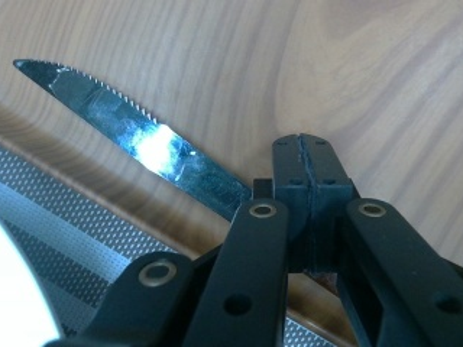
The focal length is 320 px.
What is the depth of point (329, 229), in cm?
8.0
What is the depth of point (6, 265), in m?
0.079
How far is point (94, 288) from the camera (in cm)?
11.2
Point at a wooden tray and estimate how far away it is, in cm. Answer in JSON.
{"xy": [434, 84], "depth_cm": 10.9}
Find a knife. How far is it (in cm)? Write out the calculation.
Pixel: (149, 140)
Endpoints: (119, 146), (145, 111)
Size in pixels = sqrt((145 - 119)^2 + (146 - 111)^2) = 44 px
Real size: about 1.5 cm
Depth = focal length * real size / size in pixels = 320 * 1.5 / 44 = 10.9 cm
